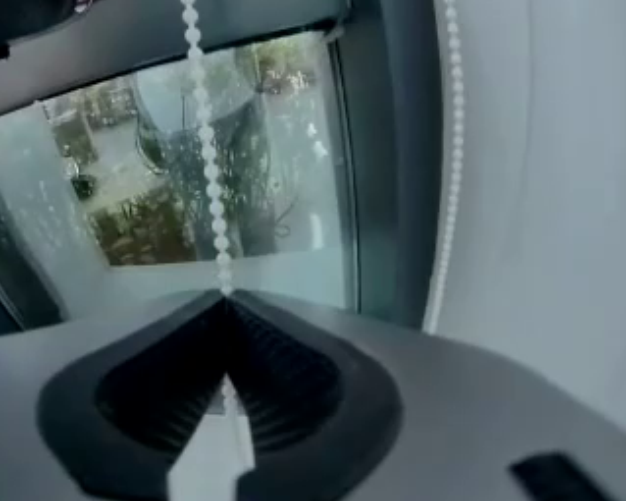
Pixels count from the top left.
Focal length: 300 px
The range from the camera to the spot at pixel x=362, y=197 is 33.8 cm.
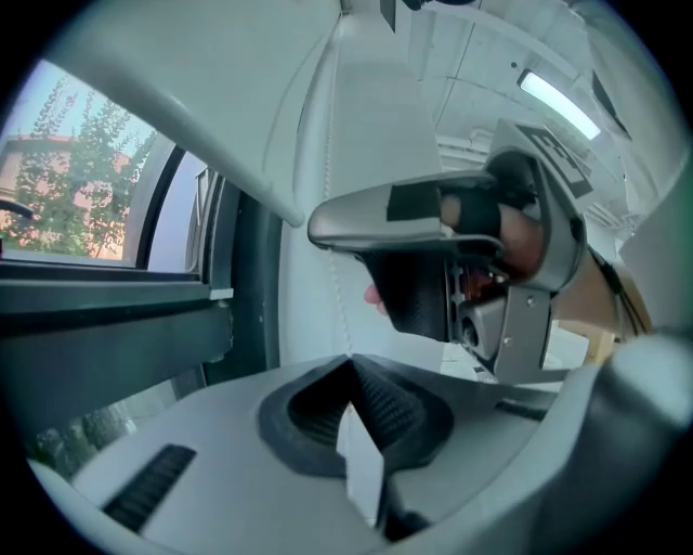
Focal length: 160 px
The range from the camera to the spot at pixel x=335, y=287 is 20.5 cm.
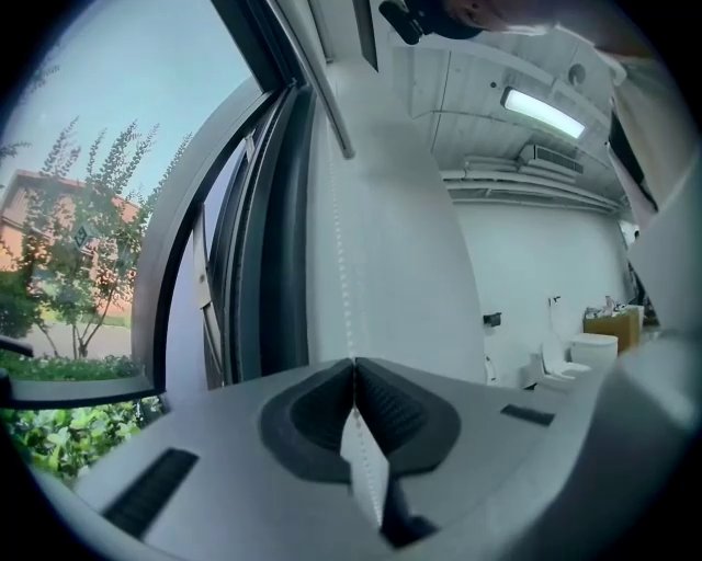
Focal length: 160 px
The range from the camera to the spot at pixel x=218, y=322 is 17.4 cm.
